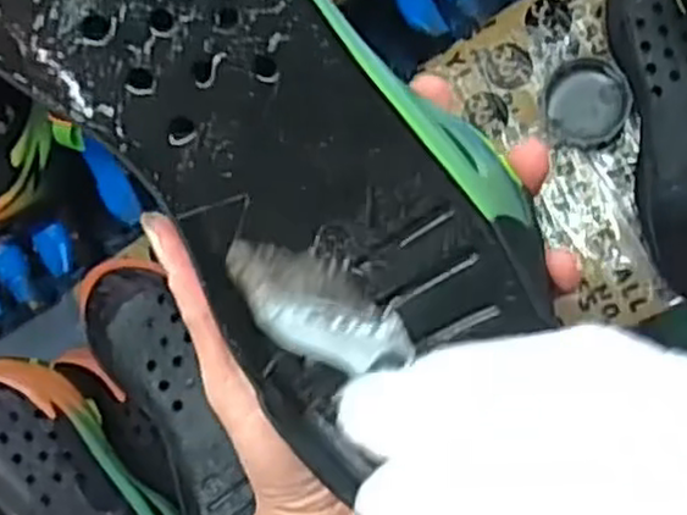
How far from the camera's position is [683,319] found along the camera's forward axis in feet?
4.551

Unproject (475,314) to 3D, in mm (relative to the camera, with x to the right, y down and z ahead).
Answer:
(43, 18, 267)

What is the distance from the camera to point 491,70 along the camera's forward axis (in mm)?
601

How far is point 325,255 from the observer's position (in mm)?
266

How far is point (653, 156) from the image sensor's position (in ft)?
1.803

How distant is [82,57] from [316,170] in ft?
0.225

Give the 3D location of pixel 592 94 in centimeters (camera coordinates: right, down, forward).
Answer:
(17.5, -11.4, 56.8)

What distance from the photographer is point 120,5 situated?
0.236m

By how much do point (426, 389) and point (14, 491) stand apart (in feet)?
1.574

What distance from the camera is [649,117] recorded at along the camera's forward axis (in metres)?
0.549

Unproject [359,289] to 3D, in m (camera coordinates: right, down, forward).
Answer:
(0.007, 0.010, 0.268)

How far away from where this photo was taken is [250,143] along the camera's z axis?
0.819ft

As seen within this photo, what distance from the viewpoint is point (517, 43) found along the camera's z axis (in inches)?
23.56

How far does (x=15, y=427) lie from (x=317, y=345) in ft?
1.408

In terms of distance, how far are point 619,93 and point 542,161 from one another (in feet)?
1.144

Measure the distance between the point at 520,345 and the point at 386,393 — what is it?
0.037 metres

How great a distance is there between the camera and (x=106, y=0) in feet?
0.776

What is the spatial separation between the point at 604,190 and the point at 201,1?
15.98 inches
